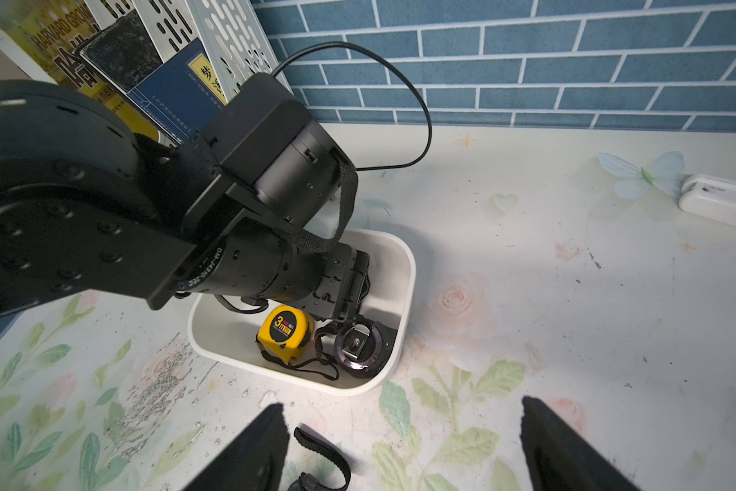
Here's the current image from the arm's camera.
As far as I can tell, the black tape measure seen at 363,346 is 29.1 cm from the camera.
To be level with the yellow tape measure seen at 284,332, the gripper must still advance 18.7 cm.
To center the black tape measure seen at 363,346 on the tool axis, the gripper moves 3.7 cm left and 12.3 cm down.
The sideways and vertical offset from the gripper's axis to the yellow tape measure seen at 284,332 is 13.3 cm left and 13.2 cm down.
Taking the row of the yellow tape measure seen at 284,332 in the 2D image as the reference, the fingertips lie below it.
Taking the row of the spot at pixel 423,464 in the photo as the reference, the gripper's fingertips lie above it.
